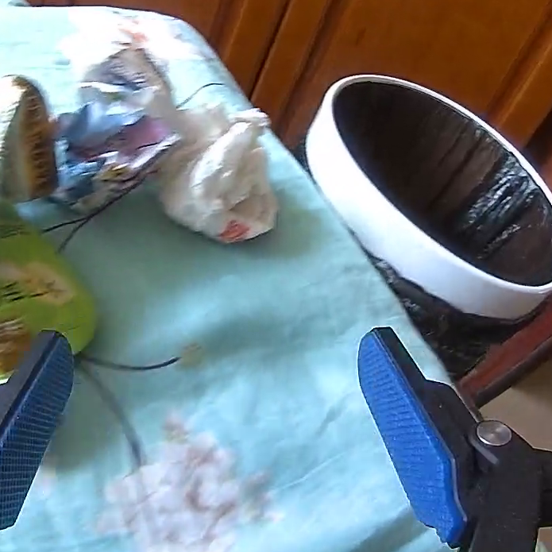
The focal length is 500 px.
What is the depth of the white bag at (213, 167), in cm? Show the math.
Physical span ≈ 5.7 cm
Edge pixels: (208, 108), (221, 241)
Span in the image = √((221 − 208)² + (241 − 108)²) = 134 px
Depth = focal length × physical span ÷ span in the image = 500 × 5.7 ÷ 134 = 21.3 cm
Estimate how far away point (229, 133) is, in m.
0.204
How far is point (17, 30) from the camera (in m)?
0.309
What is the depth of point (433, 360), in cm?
20.9
